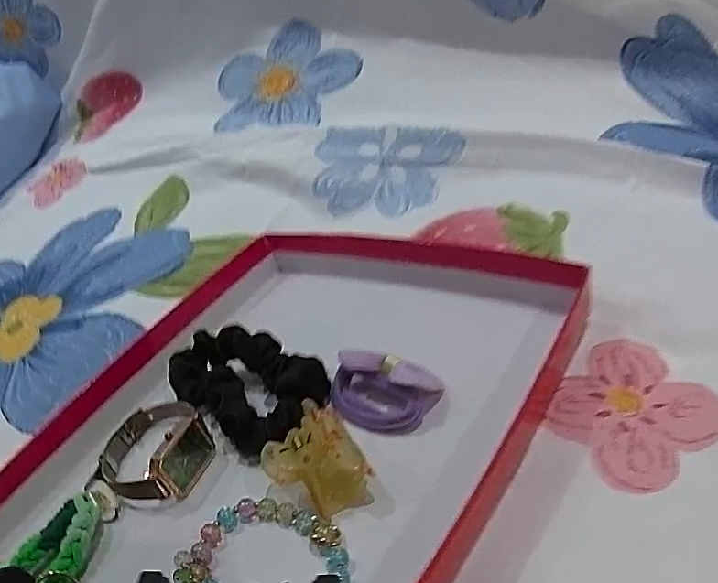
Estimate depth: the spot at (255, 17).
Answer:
Maybe 50.7 cm.
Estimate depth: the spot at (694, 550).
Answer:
Maybe 15.8 cm.
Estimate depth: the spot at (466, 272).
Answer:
Maybe 29.9 cm.
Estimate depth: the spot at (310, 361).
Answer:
Maybe 25.9 cm.
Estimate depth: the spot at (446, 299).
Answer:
Maybe 30.1 cm.
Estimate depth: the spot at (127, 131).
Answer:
Maybe 57.0 cm.
